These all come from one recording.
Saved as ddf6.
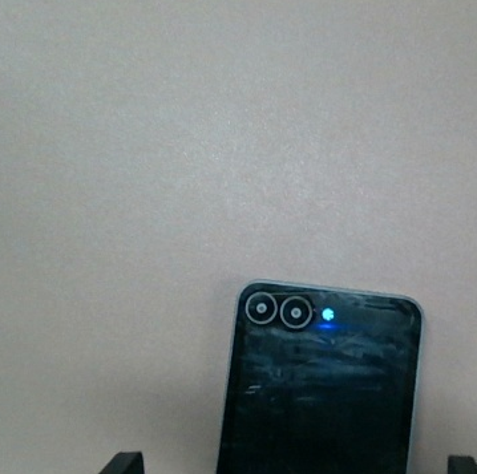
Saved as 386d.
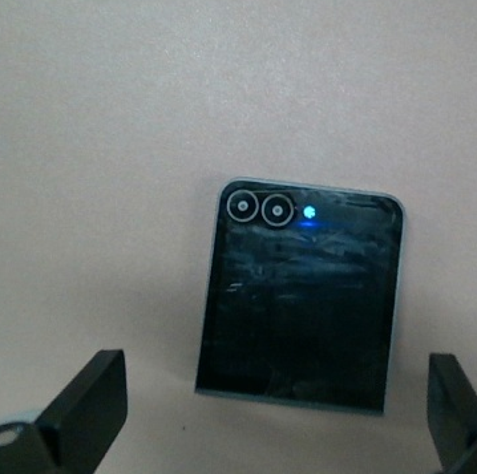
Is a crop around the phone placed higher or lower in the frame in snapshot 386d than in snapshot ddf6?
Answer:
Higher
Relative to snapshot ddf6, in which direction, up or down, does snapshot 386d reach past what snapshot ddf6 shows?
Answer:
Down
